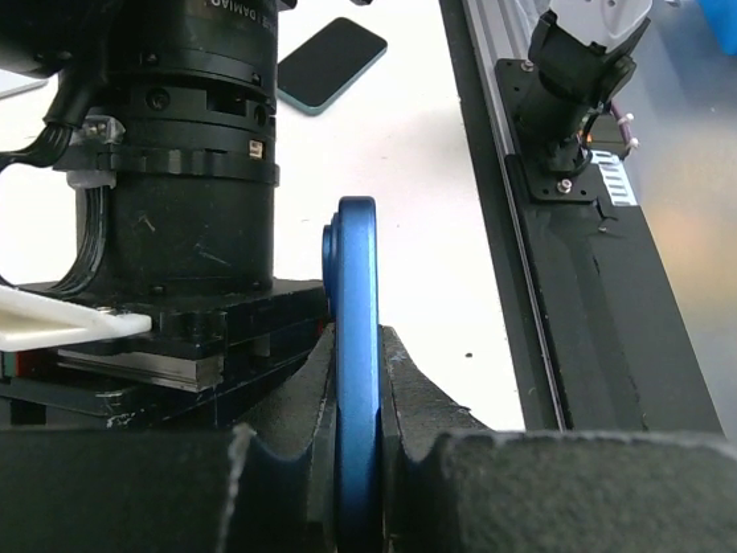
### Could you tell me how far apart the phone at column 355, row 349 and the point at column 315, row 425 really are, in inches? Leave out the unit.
0.8

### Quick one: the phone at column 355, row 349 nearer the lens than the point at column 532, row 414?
Yes

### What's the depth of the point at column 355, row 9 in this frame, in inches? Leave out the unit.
24.1

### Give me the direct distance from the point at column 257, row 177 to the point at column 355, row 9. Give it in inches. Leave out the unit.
21.4

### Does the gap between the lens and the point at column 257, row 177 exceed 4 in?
Yes

